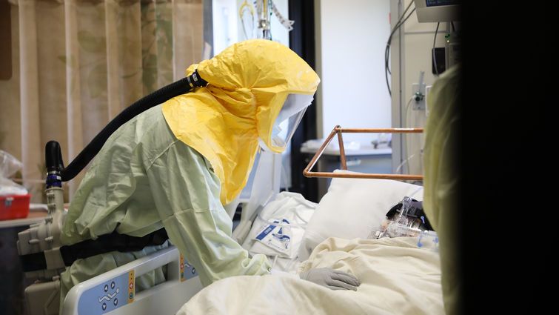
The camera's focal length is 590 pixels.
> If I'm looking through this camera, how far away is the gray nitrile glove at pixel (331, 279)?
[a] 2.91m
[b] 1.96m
b
